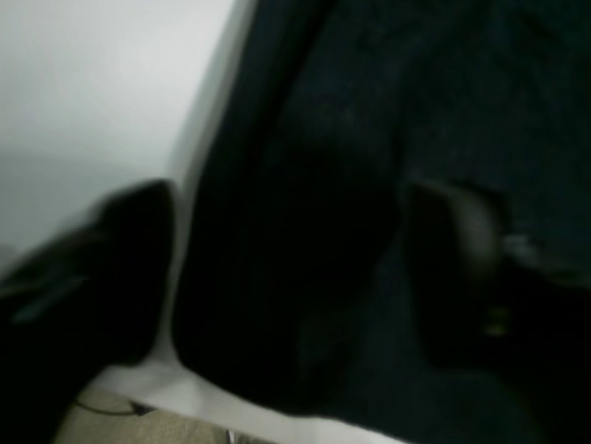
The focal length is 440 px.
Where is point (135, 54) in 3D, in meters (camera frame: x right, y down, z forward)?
(-0.046, -0.048, 0.127)

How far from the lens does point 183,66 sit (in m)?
0.13

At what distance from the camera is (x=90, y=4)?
0.410 feet

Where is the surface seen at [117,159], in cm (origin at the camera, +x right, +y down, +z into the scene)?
(-5.1, -1.8, 12.7)

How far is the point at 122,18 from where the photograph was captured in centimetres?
12.6

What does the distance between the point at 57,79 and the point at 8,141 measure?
0.072 ft

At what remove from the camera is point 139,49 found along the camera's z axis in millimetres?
127

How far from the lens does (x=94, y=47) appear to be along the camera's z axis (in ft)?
0.41

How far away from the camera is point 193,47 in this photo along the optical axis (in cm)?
12.9

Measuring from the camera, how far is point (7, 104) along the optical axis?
0.12 m

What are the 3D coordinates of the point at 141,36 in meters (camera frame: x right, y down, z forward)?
(-0.045, -0.054, 0.127)

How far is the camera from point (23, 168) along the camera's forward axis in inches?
4.88

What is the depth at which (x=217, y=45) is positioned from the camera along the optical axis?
0.13 meters
